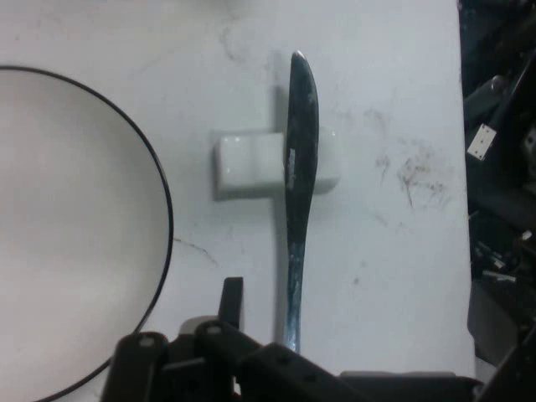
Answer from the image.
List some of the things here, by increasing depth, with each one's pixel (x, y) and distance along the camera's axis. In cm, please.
1. silver butter knife: [301, 140], 29.0 cm
2. white plate: [86, 213], 29.1 cm

